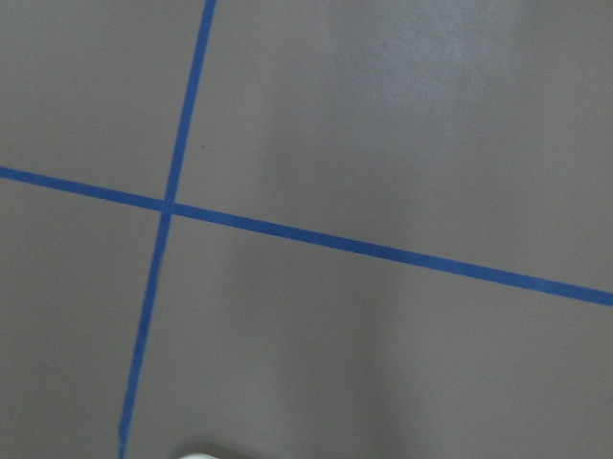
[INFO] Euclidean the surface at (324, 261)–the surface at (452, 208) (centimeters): 11
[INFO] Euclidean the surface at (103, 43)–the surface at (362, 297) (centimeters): 34
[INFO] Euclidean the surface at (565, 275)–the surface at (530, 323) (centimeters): 5
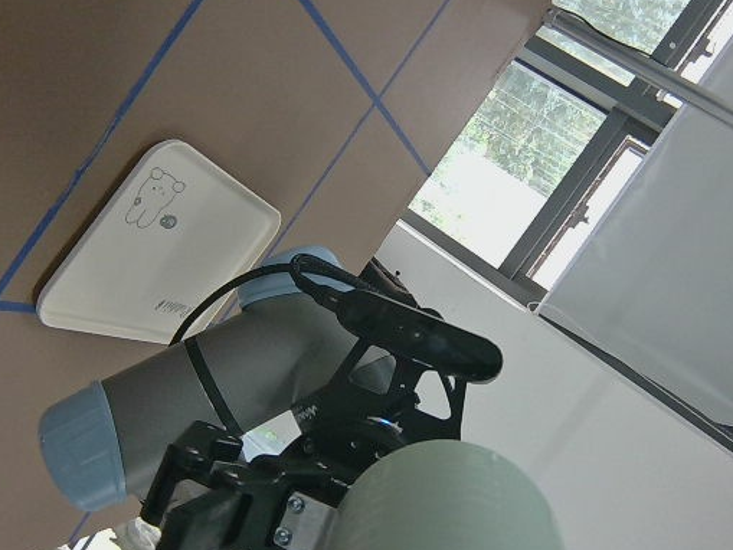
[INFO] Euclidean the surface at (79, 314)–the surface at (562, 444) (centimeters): 199
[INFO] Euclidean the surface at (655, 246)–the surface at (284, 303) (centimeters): 223
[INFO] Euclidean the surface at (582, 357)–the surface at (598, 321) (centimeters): 17
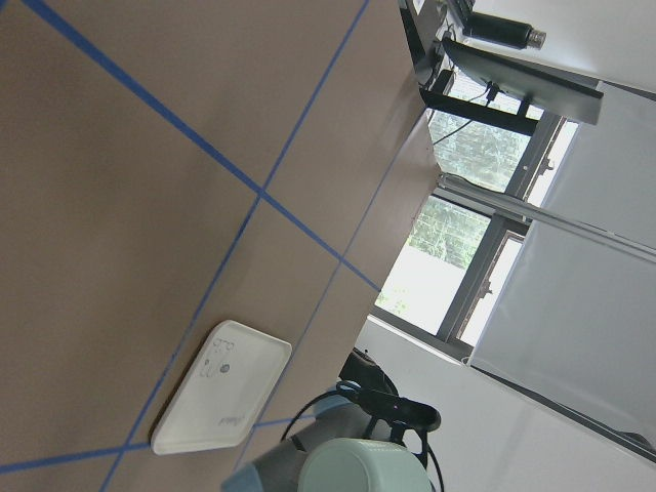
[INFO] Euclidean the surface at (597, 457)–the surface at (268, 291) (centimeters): 208
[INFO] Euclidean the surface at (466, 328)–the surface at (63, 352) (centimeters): 245
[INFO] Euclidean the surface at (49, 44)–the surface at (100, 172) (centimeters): 12
